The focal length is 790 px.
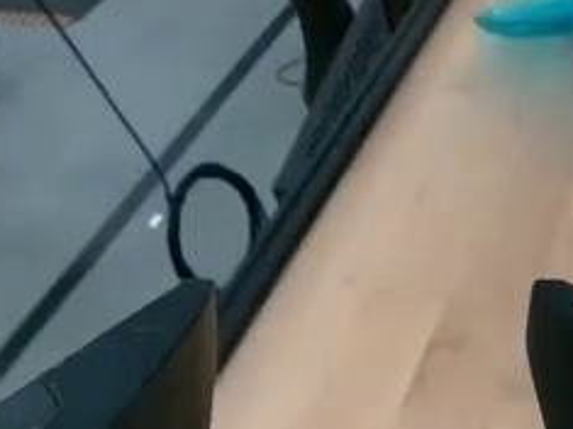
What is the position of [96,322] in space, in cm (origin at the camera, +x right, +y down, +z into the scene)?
(-43.6, 24.8, 183.2)

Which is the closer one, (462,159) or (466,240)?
(466,240)

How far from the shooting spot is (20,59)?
2.975 metres

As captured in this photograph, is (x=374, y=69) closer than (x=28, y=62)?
Yes

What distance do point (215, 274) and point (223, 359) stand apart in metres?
1.267

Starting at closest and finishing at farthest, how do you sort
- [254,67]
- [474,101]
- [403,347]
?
[403,347] < [474,101] < [254,67]

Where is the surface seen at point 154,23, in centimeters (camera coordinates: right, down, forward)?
(-47.3, -69.2, 284.0)

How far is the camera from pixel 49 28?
309.2cm

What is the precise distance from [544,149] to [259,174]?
5.003ft

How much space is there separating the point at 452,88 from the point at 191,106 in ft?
5.996

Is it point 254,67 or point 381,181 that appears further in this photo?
point 254,67

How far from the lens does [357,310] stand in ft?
1.571

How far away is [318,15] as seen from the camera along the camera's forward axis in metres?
1.944

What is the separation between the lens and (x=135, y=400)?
73 millimetres

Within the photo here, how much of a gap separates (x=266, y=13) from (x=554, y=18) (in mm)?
2138

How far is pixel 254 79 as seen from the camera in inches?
93.61

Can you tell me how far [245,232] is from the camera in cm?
181.2

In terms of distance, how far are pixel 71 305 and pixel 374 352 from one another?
1.556 m

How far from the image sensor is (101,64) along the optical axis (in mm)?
2745

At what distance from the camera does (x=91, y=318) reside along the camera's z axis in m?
1.841

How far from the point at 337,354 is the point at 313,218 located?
11.8cm

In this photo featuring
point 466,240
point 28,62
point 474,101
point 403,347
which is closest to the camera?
point 403,347

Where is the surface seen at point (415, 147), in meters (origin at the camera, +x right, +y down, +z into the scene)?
(0.094, -0.049, 0.570)
